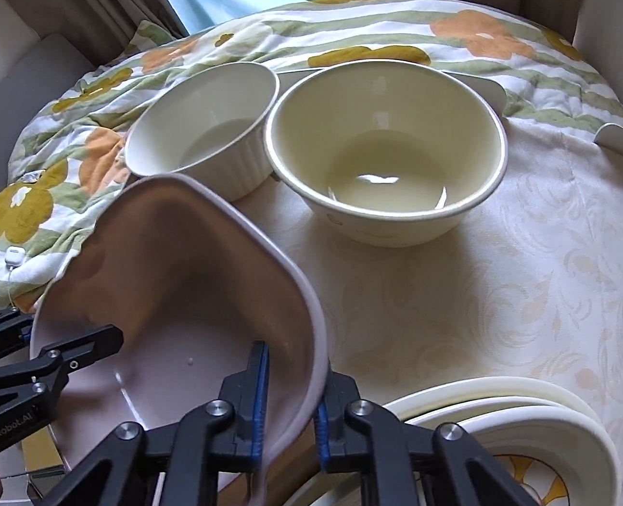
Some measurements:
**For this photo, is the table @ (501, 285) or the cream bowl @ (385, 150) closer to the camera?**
The table.

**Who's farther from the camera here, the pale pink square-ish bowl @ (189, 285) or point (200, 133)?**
Point (200, 133).

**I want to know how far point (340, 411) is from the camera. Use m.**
0.074 m.

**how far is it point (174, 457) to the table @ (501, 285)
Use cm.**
16.0 cm.

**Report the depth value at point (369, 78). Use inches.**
5.7 in.

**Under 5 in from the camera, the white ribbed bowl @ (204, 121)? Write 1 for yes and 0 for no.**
0

